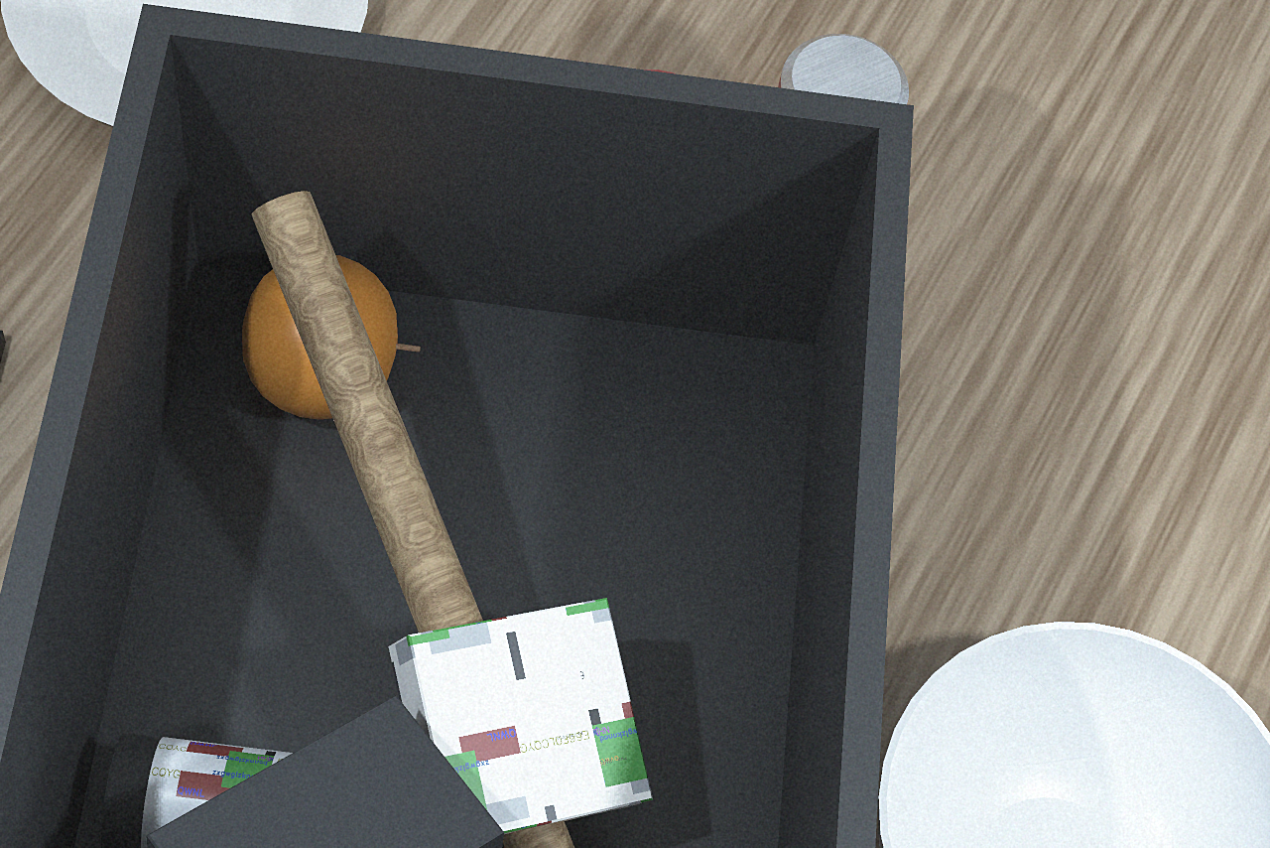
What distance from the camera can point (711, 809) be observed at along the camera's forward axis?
3.267 ft

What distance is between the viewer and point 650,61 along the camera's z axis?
3.849 ft

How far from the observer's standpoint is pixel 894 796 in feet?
3.166

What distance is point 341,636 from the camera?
101.7 centimetres

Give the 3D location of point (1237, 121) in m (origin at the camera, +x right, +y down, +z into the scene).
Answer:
(0.288, -0.145, 1.187)

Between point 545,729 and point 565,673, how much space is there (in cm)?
2.3

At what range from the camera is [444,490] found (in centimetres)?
105.3

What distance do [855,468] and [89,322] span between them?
0.916 ft

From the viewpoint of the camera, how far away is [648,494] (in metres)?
1.061

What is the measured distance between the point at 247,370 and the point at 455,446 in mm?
95

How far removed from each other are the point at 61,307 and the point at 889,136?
0.375 meters

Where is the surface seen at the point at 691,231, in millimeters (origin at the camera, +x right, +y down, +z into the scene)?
(23, -80, 1033)

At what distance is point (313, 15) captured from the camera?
1157mm

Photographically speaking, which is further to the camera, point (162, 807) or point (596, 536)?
point (596, 536)

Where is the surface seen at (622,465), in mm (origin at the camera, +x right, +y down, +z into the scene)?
(-5, 18, 1066)

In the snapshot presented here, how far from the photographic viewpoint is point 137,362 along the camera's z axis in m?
0.969

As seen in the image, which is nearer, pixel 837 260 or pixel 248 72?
pixel 248 72

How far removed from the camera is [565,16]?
3.875 ft

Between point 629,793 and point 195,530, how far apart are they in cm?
22.6

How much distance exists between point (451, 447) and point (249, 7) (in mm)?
250
